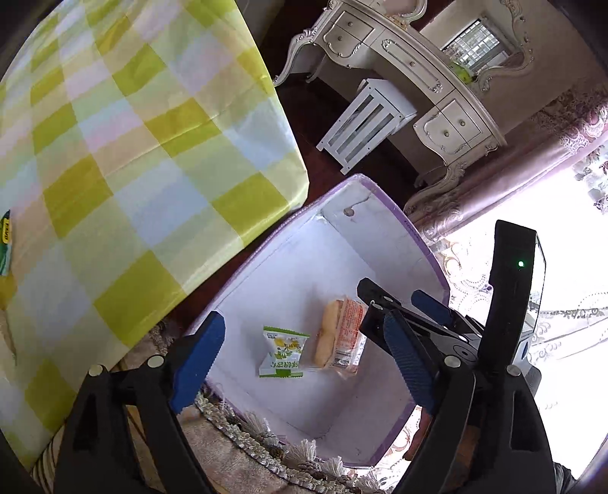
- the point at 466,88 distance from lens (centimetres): 67.5
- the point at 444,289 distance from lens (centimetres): 33.3
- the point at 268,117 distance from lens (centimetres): 19.0
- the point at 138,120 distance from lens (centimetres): 14.9
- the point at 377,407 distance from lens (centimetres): 25.6
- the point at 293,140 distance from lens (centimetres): 20.6
